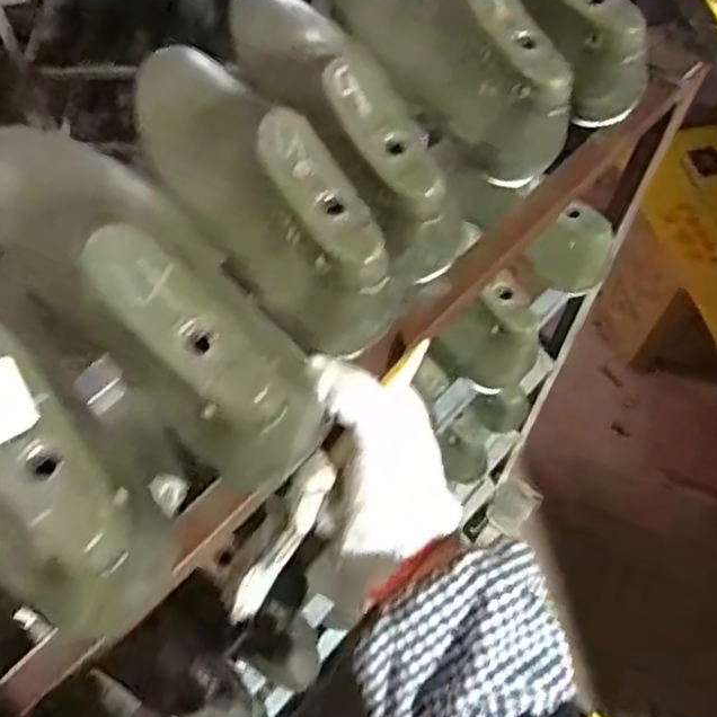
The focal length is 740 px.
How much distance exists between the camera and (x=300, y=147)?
1.225 feet

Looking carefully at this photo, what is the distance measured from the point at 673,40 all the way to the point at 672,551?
1.010 metres

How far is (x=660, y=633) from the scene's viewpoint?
160.8 cm

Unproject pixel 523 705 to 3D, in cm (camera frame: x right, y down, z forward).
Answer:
(7.3, 15.2, 34.3)

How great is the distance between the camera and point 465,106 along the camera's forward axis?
0.463 m

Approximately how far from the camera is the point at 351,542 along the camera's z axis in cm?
38.9

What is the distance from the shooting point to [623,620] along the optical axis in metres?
1.665

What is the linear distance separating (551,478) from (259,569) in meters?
1.462

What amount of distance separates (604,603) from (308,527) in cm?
146.6

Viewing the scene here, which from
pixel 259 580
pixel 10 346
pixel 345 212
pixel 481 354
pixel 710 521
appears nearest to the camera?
pixel 10 346

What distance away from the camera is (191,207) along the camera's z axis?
0.430 m

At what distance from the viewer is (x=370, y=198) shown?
0.393 metres

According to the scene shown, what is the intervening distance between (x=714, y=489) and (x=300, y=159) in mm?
1396

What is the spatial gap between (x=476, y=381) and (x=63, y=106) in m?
1.190

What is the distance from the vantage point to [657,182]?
1.429 metres

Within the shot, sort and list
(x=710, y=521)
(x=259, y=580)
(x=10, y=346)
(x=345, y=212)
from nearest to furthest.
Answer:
(x=10, y=346) → (x=345, y=212) → (x=259, y=580) → (x=710, y=521)

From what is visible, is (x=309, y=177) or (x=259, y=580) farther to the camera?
(x=259, y=580)

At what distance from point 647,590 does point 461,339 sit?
4.076 ft

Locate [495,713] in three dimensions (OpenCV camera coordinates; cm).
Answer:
(6.0, 15.4, 34.2)

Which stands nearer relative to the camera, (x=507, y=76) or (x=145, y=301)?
(x=145, y=301)

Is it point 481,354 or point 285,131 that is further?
point 481,354

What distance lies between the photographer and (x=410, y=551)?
372 mm

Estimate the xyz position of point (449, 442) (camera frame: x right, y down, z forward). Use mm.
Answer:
(93, 84, 773)
